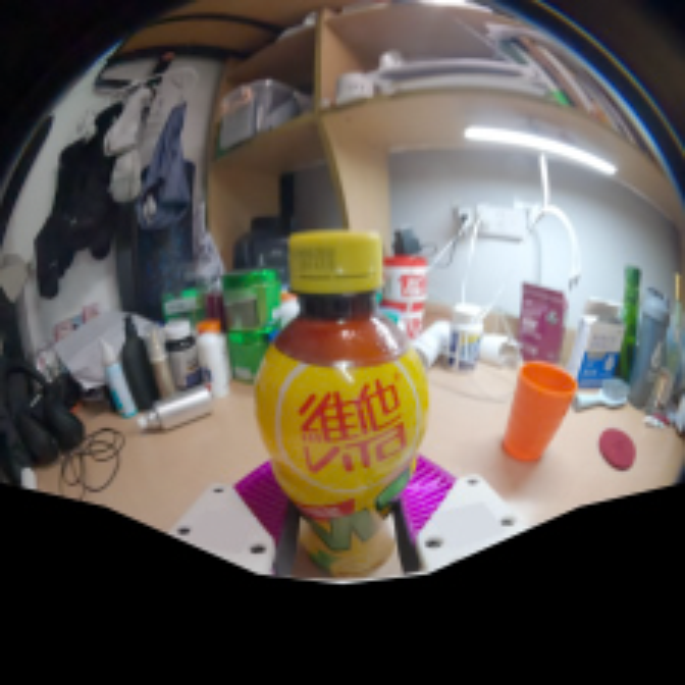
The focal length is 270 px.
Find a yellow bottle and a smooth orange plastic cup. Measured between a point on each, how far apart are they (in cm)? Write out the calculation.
Yellow bottle: pixel (340, 399), depth ≈ 6.0 cm
Smooth orange plastic cup: pixel (539, 408), depth ≈ 19.7 cm
Offset in the image plane ≈ 19.4 cm
Depth offset = 19.7 − 6.0 = 13.7 cm
Straight-line distance = √(offset in the image plane² + depth offset²) = √(19.4² + 13.7²) = 23.7 cm
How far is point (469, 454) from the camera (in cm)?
25.1
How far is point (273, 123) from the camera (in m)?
0.422
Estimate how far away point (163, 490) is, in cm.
18.9
